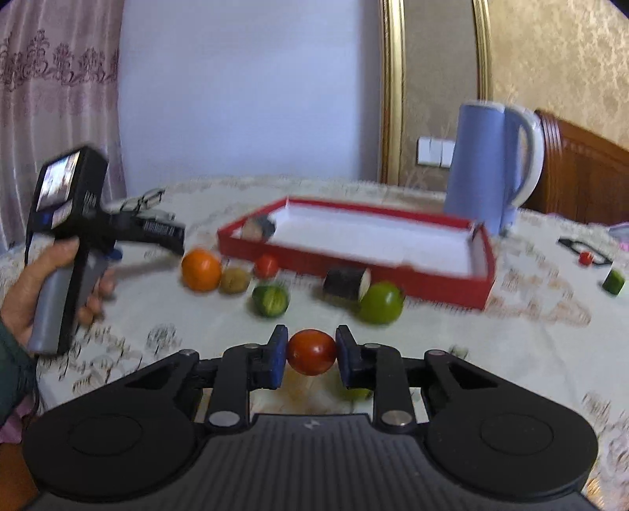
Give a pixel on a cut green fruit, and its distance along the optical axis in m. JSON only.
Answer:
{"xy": [270, 300], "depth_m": 0.241}

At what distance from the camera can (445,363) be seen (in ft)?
0.260

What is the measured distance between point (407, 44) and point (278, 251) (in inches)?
38.00

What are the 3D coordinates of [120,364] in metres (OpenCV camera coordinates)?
(-0.150, 0.081, 0.186)

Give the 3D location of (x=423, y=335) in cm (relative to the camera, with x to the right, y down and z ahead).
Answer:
(9.3, 6.1, 22.5)

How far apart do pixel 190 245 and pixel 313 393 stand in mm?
297

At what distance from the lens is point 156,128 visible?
112.0 cm

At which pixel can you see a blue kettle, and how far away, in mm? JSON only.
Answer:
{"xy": [488, 165], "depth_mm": 414}

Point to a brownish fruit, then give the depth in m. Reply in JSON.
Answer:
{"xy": [234, 280], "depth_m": 0.274}

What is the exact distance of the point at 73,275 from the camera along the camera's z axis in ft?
0.649

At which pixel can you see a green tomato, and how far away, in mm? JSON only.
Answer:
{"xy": [380, 302], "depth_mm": 231}

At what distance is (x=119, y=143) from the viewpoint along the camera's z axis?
1150 millimetres

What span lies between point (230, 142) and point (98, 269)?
1.010 m

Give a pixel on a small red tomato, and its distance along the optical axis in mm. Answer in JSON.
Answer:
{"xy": [266, 265], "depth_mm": 305}

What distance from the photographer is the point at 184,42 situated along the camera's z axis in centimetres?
94.2

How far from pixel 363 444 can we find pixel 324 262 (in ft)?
0.822

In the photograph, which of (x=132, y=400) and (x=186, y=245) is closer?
(x=132, y=400)

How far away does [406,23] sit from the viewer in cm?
74.9

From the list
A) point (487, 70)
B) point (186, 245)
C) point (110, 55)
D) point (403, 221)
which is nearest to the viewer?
point (186, 245)

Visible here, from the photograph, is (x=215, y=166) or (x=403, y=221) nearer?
(x=403, y=221)

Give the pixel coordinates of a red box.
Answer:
[397, 264]

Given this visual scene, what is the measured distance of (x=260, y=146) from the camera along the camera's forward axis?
1.102 m

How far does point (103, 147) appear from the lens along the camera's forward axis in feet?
3.578
